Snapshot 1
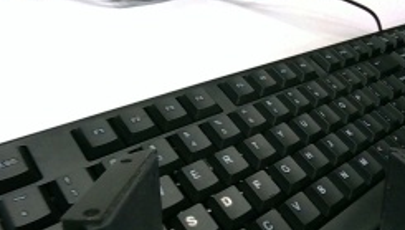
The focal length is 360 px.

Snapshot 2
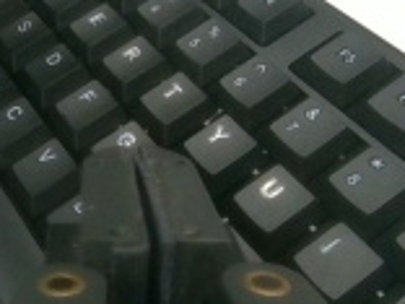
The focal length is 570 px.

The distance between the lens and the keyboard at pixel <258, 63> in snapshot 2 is 0.156 metres.
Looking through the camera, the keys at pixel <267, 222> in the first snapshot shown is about 0.152 metres away.
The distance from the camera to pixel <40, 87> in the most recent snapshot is 0.157 metres.
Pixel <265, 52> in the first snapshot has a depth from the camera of 0.287 metres.
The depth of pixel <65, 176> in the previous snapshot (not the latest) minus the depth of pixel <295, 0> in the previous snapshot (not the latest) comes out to -0.212 metres.
